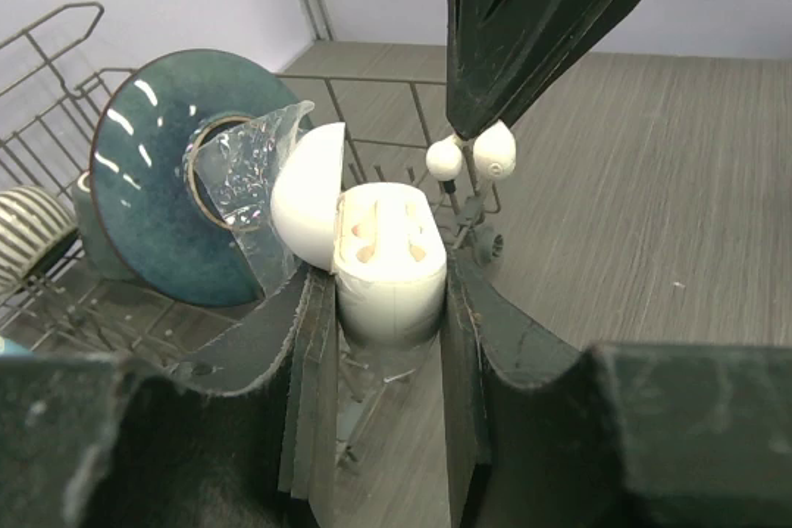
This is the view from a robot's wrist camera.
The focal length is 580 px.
Input: Check whether the width of the white pebble-shaped plastic charging case @ 390,266 is under 5.1cm.
a) No
b) Yes
Output: b
Input: Tell me how far into the scene the white pebble-shaped plastic charging case @ 390,266 sits, measured from the camera.
a) 17.2cm
b) 11.3cm
Output: b
